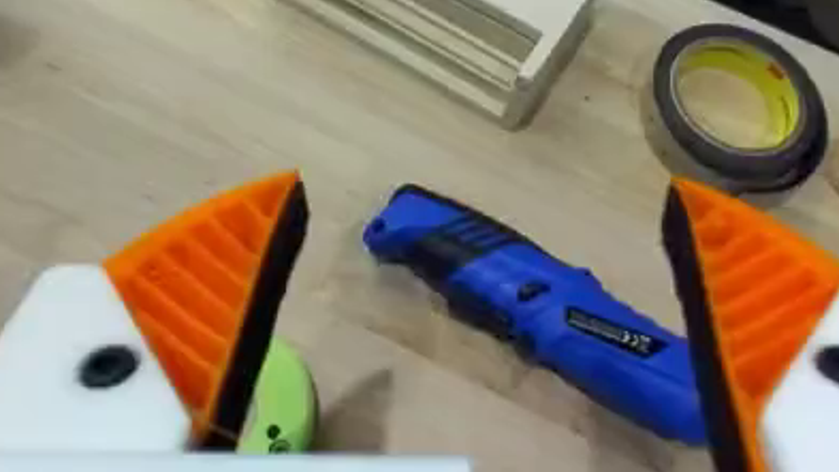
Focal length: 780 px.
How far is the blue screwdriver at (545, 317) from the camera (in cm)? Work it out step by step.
True size ≈ 5.1 cm
Edge pixels: (523, 355), (576, 267)
Size in pixels = sqrt((576 - 523)^2 + (355 - 267)^2) = 103 px
Distance from the camera = focal length * true size / size in pixels = 780 * 5.1 / 103 = 38.6 cm
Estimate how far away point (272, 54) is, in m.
0.475
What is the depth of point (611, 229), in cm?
44.9
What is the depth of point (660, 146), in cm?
46.9
